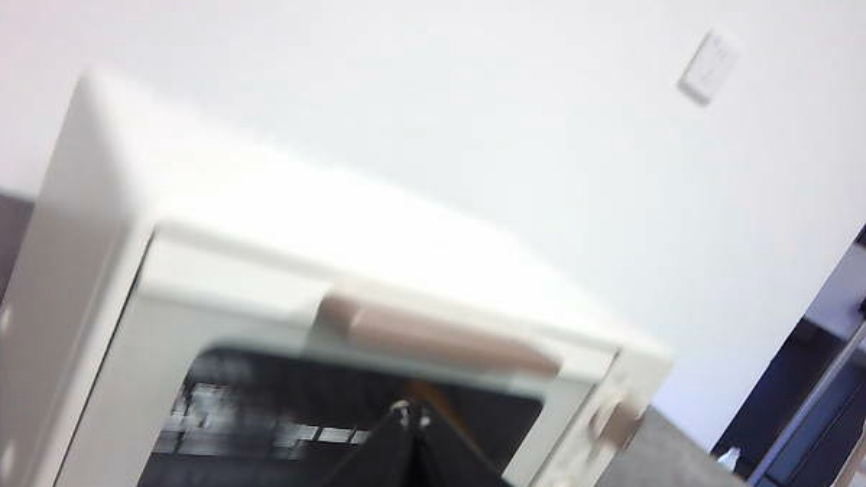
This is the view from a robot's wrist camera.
<question>The oven seen at (317, 377) is to the right of the end effector, true? Return JSON.</question>
<answer>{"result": false}</answer>
<question>Tool tip moves 0.12m along its heading. Still short of the oven seen at (317, 377) afterwards? Return JSON.</question>
<answer>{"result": true}</answer>
